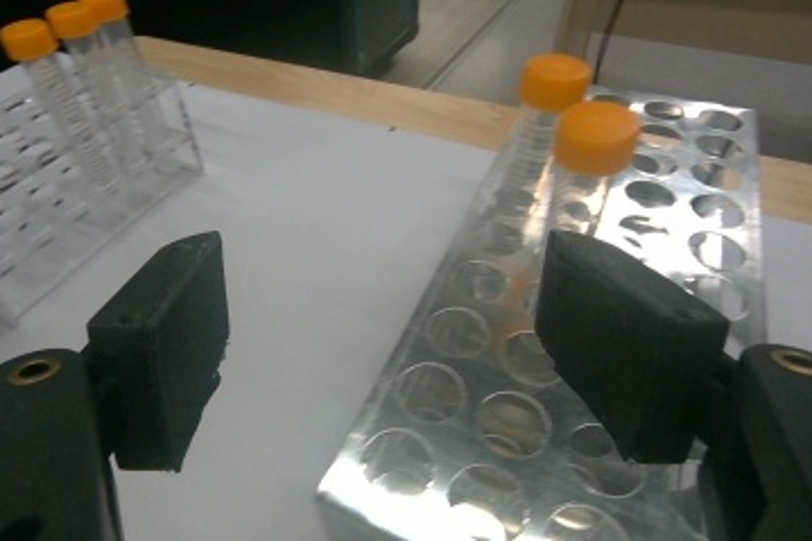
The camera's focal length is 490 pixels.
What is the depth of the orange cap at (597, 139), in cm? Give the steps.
Physical size ≈ 2.1 cm
Endpoints: (597, 102), (597, 175)
Apparent size = 175 - 102 = 73 px
Distance from the camera = focal length * physical size / apparent size = 490 * 2.1 / 73 = 14.1 cm
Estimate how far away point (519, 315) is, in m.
0.158
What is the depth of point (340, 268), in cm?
27.9
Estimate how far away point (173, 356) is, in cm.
7.5
